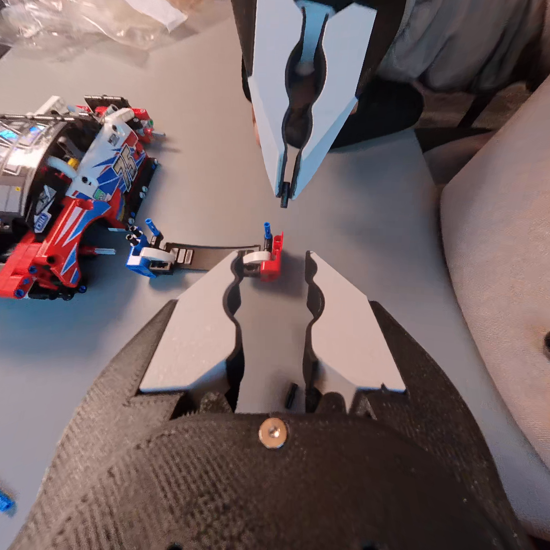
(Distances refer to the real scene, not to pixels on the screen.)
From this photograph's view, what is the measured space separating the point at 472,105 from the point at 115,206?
2.629 ft

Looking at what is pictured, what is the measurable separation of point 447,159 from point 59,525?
362 millimetres

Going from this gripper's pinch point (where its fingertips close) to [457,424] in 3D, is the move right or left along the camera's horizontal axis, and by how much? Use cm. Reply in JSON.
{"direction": "right", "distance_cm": 4.4}

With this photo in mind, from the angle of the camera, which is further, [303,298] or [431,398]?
[303,298]

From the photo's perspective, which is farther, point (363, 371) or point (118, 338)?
point (118, 338)

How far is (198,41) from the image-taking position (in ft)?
1.223

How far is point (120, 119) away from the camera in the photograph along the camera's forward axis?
8.48 inches

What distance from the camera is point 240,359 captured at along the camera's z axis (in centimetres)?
7.4

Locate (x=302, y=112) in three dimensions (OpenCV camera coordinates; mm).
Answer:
(31, -185, 262)

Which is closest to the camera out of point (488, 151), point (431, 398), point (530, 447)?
point (431, 398)

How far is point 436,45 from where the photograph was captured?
217 millimetres

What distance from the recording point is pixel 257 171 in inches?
9.87

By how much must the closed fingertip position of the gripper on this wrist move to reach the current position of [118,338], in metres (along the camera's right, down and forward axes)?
(-0.119, 0.063, 0.023)

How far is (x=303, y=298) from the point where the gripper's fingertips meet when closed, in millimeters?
55

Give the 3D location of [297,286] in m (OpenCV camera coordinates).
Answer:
(0.019, 0.010, 0.193)

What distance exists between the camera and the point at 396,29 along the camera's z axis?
0.405 ft

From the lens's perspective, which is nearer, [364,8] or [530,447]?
[364,8]

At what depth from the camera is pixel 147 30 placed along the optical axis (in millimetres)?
352

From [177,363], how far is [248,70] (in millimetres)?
151

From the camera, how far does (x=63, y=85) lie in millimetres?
319

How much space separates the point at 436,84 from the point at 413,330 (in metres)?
0.272

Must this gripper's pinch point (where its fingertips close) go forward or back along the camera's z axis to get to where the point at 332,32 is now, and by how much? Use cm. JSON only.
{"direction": "back", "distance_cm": 3.0}

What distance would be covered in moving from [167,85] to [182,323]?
0.385 metres

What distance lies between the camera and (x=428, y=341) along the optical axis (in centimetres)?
17.4

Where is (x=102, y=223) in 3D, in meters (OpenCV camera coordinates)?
(-0.152, -0.046, 0.204)

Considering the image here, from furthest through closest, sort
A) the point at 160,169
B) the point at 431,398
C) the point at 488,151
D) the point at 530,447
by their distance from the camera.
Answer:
the point at 160,169, the point at 488,151, the point at 530,447, the point at 431,398

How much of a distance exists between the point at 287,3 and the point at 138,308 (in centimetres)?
21.4
